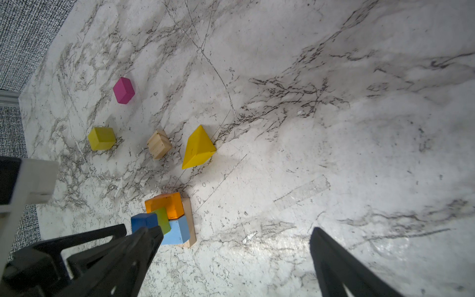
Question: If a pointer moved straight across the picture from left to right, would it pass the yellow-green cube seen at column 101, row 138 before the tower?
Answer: Yes.

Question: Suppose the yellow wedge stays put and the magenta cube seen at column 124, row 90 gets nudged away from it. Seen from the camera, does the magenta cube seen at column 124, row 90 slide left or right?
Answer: Left.

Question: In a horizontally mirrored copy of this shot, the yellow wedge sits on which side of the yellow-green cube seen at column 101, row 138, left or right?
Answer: Left.

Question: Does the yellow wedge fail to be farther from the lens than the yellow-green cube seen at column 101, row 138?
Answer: Yes.

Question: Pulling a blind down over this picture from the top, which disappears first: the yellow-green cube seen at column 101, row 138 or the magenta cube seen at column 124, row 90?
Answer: The magenta cube.

